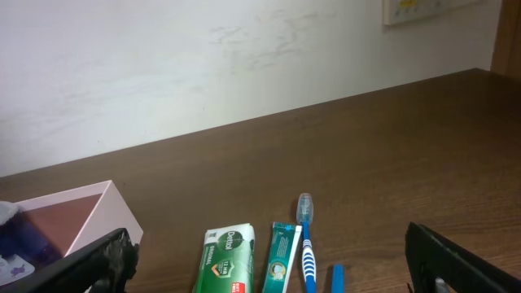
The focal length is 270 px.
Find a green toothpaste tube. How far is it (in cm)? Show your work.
Position in the image: (285, 238)
Endpoints: (269, 257), (293, 260)
Size in the image = sqrt((293 - 269)^2 + (260 - 257)^2) = 24 px
Actual size ≈ 2.4 cm
Distance = focal length * actual size / size in the image = 270 * 2.4 / 24 = 27.0 cm
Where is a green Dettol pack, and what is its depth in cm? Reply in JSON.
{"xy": [225, 277], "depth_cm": 24.2}
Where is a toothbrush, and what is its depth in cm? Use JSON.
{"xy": [304, 208], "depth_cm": 31.1}
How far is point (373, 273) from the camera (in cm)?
24.8
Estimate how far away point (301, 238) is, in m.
0.300
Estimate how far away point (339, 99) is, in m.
0.621
